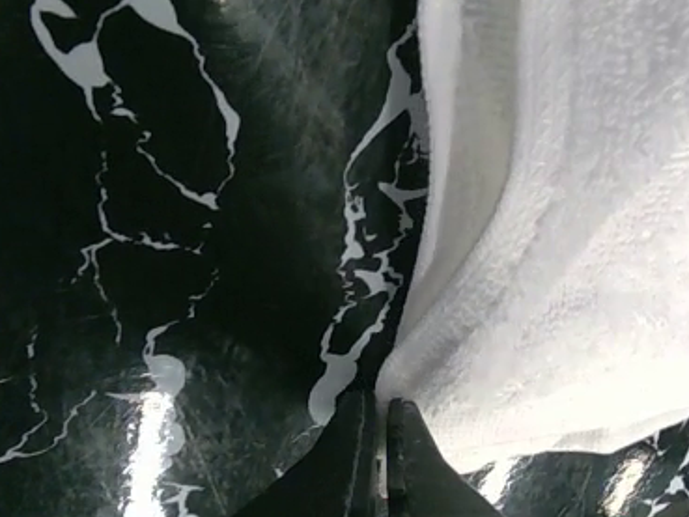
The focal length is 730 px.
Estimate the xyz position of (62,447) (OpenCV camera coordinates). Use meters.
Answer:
(-0.050, 0.034, 0.130)

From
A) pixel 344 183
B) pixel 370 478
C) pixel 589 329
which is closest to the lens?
pixel 370 478

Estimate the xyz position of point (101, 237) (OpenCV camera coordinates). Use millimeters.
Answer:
(-36, -3, 113)

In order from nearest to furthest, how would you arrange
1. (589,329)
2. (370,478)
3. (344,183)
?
1. (370,478)
2. (344,183)
3. (589,329)

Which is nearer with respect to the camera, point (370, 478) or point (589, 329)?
point (370, 478)

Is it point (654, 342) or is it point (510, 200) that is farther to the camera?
point (654, 342)

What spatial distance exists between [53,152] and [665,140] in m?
0.106

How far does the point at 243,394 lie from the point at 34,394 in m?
0.036

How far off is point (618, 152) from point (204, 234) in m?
0.076

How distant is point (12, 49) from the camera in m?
0.096

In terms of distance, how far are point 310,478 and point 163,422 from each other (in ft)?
0.157

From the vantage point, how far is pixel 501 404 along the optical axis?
15.5 cm

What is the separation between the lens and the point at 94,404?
5.01 inches

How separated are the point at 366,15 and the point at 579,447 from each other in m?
0.126

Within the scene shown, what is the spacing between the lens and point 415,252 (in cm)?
13.4

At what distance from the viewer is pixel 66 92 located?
101mm

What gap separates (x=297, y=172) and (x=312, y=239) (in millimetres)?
13

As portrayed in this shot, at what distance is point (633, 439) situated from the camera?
190mm

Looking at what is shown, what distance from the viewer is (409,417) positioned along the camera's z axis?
0.412 ft

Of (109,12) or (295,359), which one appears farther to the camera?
(295,359)

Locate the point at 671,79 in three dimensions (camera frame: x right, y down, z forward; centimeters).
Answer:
(5.8, -3.2, 12.9)

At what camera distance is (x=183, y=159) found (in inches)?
4.35

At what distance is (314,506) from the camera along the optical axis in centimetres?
8.6
